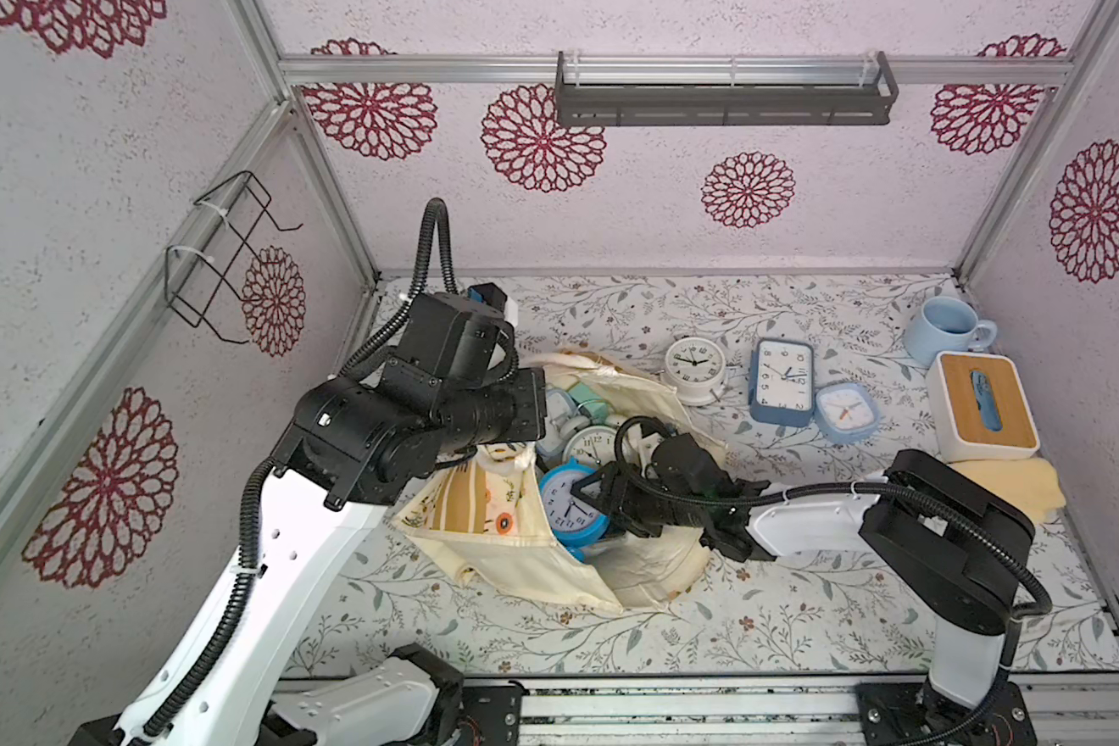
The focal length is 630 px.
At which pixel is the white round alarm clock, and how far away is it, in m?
(698, 362), 1.050 m
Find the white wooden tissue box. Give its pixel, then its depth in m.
(967, 405), 0.978 m
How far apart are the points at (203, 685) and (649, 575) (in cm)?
53.7
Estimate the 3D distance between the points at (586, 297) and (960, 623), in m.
0.833
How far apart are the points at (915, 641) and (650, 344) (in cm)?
59.2
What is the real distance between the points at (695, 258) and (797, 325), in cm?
24.7
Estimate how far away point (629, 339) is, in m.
1.137
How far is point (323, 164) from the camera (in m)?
1.055
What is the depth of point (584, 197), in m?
1.147
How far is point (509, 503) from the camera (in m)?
0.699
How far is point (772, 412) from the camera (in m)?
1.014
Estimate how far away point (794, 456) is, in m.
0.984
